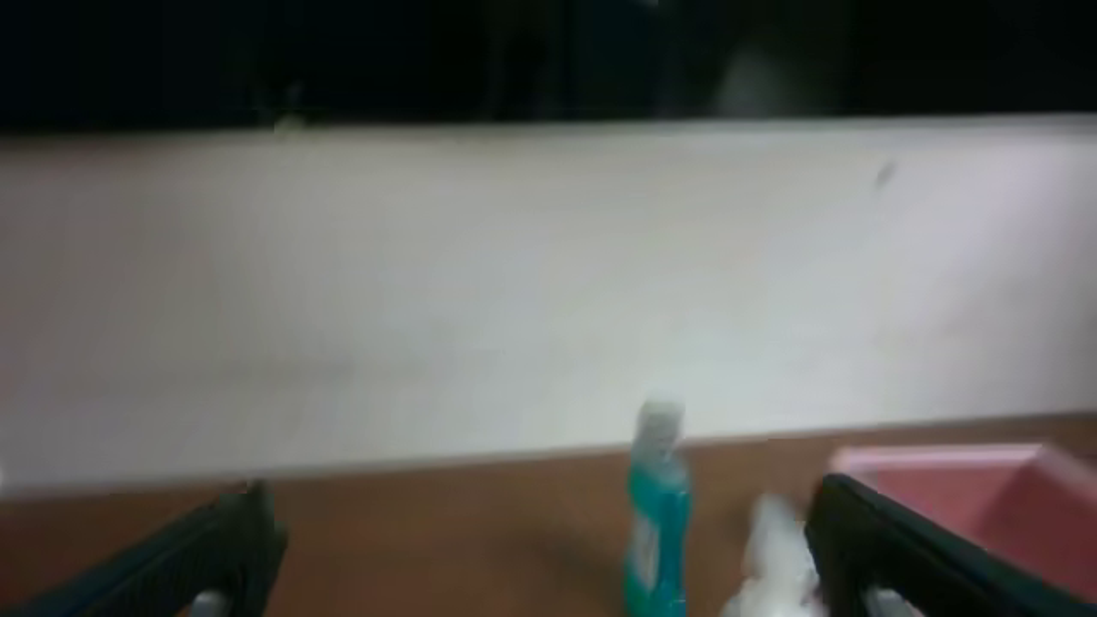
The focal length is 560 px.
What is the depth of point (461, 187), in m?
0.61
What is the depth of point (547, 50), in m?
0.58
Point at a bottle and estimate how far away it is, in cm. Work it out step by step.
Location: (660, 499)
Opposite edges: (633, 508), (690, 510)
Apparent span = √((690 − 633)² + (510 − 508)²) = 57 px
Physical span ≈ 4.3 cm
Distance = focal length × physical span / apparent span = 560 × 4.3 / 57 = 42.2 cm
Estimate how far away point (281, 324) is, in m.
0.63
